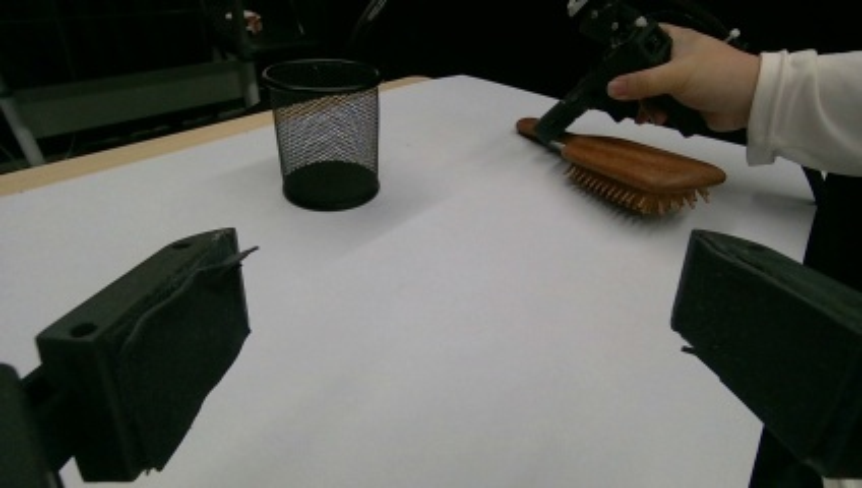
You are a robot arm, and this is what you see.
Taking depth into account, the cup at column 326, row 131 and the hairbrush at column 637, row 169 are 25.3 cm apart.
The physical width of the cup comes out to 7.5 cm.
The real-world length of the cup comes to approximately 12.6 cm.
